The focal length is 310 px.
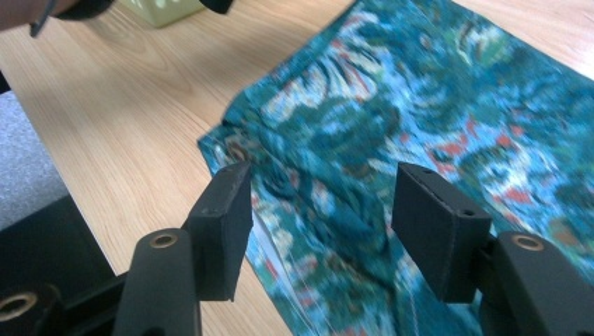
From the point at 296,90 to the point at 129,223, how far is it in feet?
0.429

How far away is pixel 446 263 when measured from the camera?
0.237ft

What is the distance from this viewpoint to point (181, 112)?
0.700 ft

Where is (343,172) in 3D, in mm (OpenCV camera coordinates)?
(26, 2, 167)

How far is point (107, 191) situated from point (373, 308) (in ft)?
0.514

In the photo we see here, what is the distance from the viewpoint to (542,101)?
0.182 metres

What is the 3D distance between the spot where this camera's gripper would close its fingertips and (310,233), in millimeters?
45

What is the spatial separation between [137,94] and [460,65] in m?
0.234

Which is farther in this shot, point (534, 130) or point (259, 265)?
point (534, 130)

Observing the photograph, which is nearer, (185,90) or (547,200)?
(547,200)

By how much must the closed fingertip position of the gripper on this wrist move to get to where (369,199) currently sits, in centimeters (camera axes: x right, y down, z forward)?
(2.4, 0.6, 2.6)

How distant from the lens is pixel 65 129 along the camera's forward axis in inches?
8.24

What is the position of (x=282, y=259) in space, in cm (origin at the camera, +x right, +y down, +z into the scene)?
(-0.6, 4.3, 14.4)

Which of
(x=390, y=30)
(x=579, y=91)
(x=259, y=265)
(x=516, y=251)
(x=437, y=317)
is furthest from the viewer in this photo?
(x=390, y=30)

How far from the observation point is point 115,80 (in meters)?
0.241

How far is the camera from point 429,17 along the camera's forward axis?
0.221 metres

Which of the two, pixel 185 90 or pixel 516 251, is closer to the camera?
pixel 516 251

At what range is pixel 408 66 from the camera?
207 mm

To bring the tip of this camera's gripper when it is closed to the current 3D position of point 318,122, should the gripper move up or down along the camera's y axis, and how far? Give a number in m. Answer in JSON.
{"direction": "up", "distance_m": 0.037}

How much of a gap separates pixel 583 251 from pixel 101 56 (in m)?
0.350

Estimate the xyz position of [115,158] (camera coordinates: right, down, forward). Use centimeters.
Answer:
(-11.3, -0.6, 19.0)

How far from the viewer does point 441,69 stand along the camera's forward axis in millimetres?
208

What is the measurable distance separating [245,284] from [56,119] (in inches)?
7.44

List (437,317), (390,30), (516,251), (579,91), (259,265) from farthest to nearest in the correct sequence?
(390,30)
(579,91)
(259,265)
(437,317)
(516,251)

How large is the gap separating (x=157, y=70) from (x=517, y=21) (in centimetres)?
30.9

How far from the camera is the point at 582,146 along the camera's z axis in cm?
16.6

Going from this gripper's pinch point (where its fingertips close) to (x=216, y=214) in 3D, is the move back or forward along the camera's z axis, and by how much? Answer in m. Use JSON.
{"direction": "back", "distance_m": 0.042}
